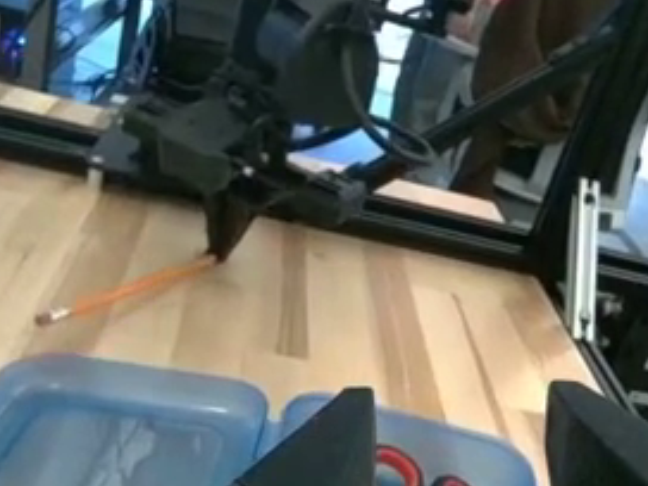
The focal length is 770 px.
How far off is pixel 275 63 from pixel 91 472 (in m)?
0.246

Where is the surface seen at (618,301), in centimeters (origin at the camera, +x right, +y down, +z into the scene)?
(29.9, 5.9, 75.8)

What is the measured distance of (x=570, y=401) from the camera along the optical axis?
0.314 feet

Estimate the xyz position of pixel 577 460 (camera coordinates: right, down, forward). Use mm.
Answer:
(30, 26, 88)

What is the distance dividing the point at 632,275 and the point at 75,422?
1.871 ft

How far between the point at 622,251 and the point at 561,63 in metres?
0.225

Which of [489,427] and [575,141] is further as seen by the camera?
[575,141]

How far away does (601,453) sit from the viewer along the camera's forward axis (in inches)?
3.20

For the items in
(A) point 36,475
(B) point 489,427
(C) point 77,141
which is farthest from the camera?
(C) point 77,141

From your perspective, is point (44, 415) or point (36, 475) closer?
point (36, 475)

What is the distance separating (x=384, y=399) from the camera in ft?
1.623

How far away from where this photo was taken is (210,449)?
1.339ft

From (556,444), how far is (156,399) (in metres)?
0.350

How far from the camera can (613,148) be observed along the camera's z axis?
0.691 m

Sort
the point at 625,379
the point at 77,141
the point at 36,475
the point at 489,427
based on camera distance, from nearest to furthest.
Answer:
the point at 36,475, the point at 489,427, the point at 77,141, the point at 625,379

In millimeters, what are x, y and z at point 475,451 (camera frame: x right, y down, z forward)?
(84, 115, 415)

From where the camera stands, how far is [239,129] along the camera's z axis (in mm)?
510

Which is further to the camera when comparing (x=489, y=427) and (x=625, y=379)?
(x=625, y=379)

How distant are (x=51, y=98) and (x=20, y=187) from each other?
18.3 cm

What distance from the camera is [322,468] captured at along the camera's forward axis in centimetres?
7.7

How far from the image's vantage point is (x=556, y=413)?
0.320 ft

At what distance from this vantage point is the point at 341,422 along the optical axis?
0.299ft

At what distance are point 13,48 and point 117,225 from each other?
6.427 feet
